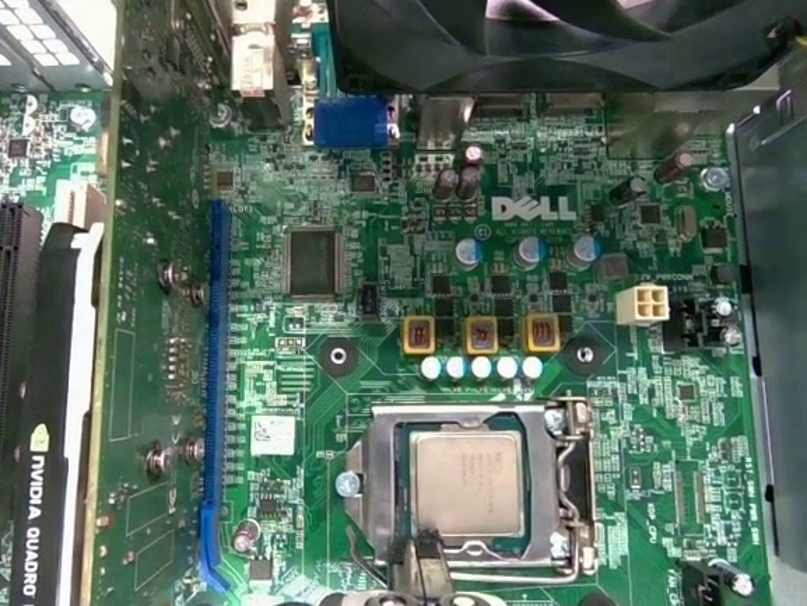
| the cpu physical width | 31 millimetres |
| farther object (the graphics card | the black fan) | the black fan |
